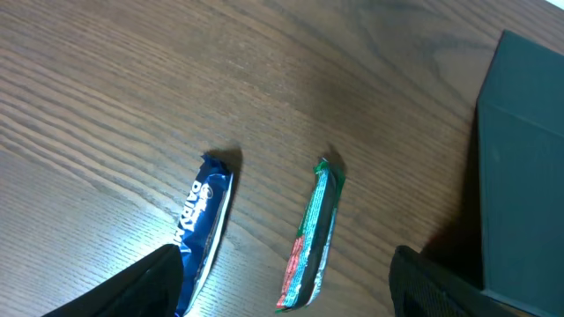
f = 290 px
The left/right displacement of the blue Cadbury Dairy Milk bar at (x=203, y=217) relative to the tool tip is 67 mm left.
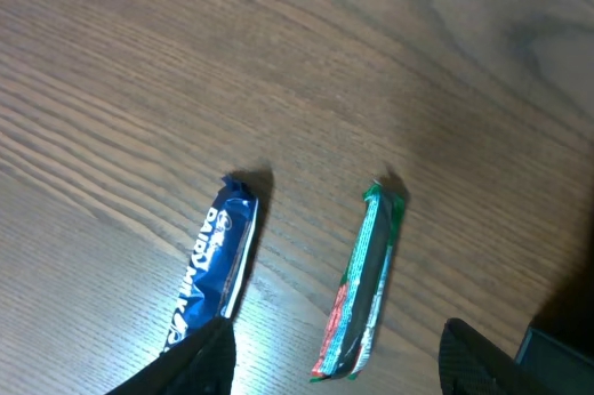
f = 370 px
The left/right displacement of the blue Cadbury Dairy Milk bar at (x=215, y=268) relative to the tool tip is 78 mm left.
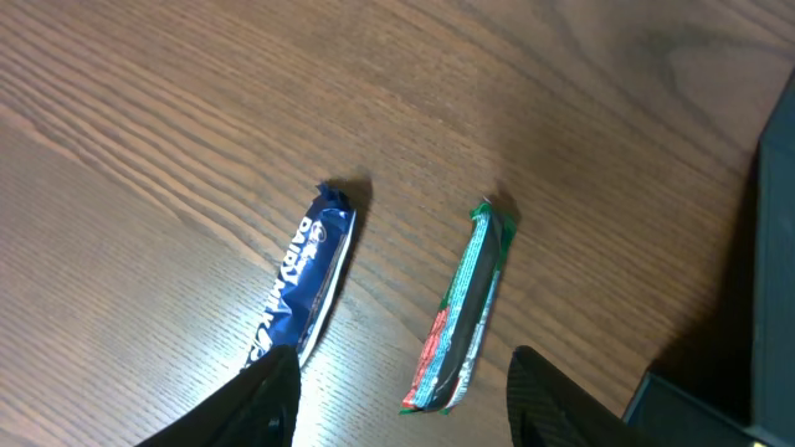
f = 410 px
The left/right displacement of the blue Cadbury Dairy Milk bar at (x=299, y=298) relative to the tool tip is 61 mm left.
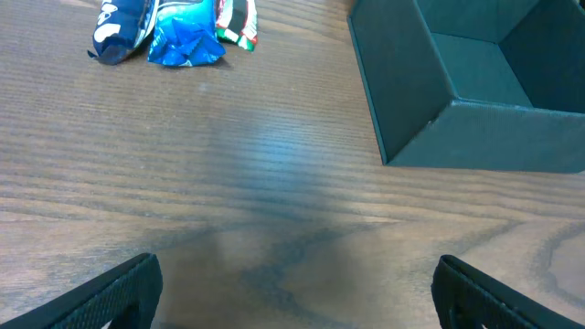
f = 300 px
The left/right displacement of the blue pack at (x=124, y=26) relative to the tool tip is 118 mm left.
